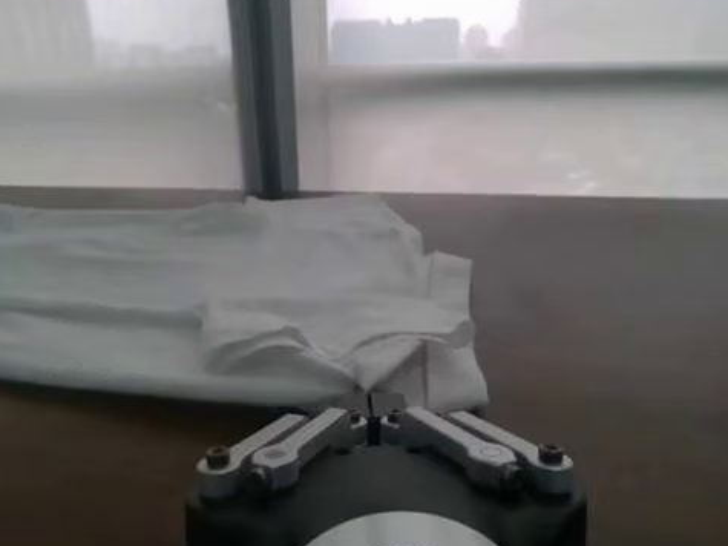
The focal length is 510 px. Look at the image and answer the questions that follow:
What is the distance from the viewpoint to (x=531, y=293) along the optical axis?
1.449 ft

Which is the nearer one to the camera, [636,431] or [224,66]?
[636,431]

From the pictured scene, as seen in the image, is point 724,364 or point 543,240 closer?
point 724,364

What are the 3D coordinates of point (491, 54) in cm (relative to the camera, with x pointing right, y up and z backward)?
(20.1, 34.6, -81.1)

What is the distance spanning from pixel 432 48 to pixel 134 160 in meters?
0.564

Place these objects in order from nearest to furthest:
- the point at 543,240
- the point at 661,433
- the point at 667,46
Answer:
the point at 661,433 < the point at 543,240 < the point at 667,46

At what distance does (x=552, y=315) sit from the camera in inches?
16.12

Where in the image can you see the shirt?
(158, 298)

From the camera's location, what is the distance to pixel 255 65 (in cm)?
86.5

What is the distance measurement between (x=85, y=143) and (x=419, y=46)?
0.623m

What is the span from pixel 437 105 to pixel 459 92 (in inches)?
1.52

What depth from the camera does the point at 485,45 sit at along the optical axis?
2.652 ft

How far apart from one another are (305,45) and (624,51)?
1.638 ft

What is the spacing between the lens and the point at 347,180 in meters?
0.889

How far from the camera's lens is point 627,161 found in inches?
32.63

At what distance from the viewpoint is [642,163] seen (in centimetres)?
82.7

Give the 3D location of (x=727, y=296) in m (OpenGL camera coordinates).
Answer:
(0.320, -0.021, -0.454)

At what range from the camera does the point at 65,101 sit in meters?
0.890
